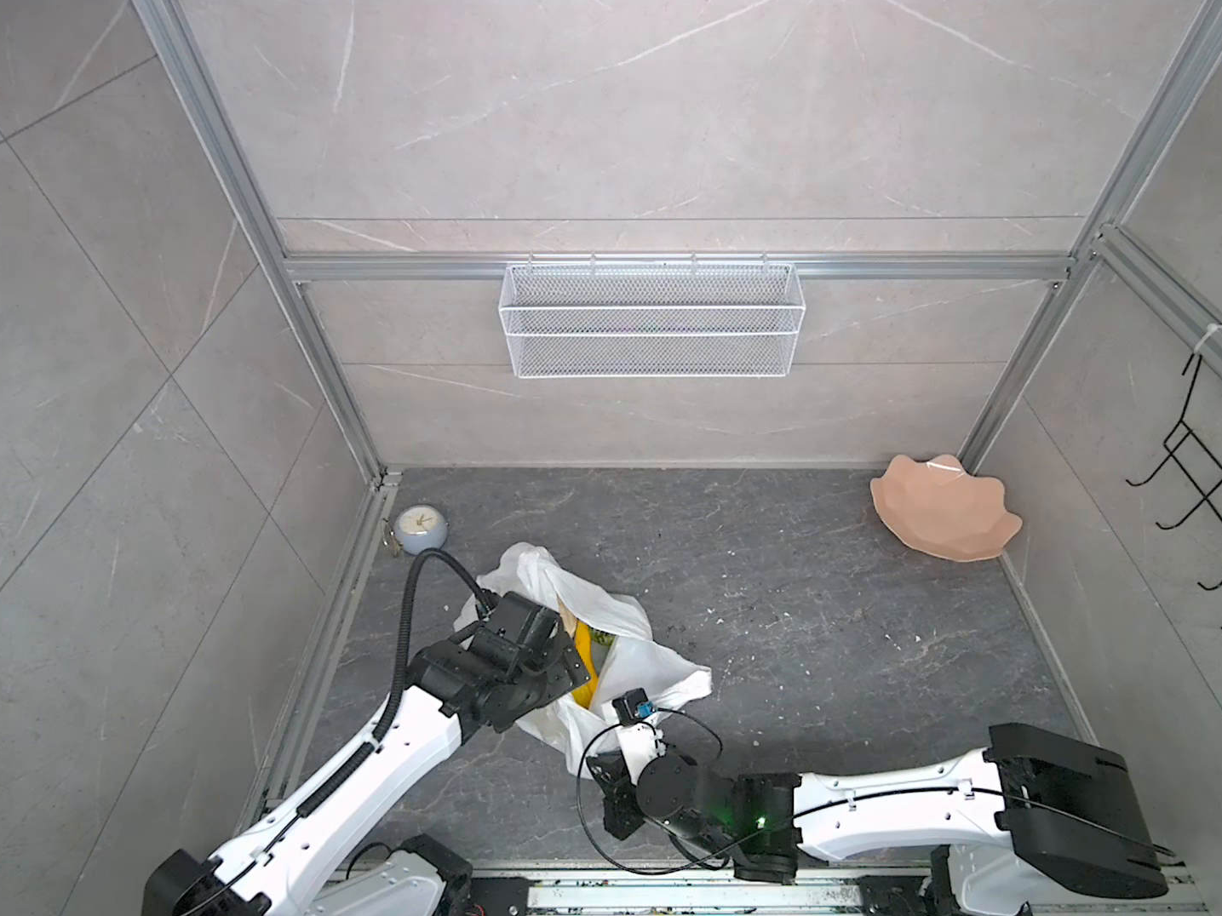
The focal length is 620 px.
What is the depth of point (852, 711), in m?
0.919
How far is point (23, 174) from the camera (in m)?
0.567
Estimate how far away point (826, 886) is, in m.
0.774
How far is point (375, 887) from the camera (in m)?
0.570
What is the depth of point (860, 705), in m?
0.926
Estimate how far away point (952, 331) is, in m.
1.037
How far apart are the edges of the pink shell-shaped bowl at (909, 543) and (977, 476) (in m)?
0.201
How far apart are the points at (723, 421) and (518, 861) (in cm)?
80.2
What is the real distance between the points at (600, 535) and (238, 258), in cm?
67.6
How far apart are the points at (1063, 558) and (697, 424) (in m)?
0.652
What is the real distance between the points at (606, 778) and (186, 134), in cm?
93.7
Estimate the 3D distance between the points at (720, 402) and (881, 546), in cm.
38.9
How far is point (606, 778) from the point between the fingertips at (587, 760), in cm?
3.5
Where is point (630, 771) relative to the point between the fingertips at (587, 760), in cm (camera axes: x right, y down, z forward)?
5.4, -1.8, -7.6
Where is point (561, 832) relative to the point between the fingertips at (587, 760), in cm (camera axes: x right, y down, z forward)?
-3.9, 12.0, 6.7
